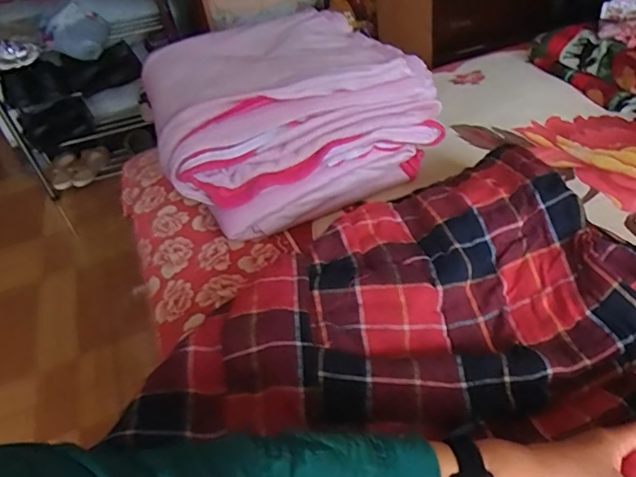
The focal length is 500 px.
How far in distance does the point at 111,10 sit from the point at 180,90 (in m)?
0.97

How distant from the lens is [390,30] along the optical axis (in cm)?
156.3

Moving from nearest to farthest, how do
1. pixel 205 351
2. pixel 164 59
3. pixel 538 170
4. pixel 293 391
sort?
1. pixel 293 391
2. pixel 205 351
3. pixel 538 170
4. pixel 164 59

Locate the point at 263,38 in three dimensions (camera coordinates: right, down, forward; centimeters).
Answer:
(-10.6, -40.0, 101.4)

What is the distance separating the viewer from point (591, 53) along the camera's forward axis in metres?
1.07

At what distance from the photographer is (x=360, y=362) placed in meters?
0.52

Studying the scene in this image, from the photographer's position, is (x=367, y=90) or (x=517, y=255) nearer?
(x=517, y=255)

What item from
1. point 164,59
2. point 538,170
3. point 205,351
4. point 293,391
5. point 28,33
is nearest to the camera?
point 293,391

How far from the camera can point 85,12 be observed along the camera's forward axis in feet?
4.98

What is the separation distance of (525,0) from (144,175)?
1.47 meters

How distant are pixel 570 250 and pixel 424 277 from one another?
0.19m

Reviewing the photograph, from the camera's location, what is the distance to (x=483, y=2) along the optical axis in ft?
5.53

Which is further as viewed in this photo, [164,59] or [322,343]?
[164,59]

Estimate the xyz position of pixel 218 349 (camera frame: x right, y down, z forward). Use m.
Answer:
(-0.108, 0.123, 0.568)

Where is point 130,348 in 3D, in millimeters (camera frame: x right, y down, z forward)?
(-433, 257, 1226)

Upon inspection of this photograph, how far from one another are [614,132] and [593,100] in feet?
0.47

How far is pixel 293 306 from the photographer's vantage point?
58.7 cm

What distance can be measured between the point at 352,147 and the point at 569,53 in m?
0.69

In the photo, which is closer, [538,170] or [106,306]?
[538,170]

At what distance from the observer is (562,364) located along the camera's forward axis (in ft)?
1.67

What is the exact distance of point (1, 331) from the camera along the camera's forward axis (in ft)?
5.33

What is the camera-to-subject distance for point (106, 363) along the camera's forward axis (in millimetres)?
1219

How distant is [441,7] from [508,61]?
1.599 feet
